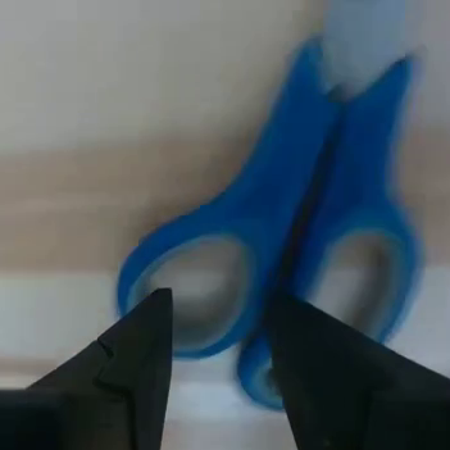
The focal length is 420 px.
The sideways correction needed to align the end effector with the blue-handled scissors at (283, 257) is 1.6 cm to the right.
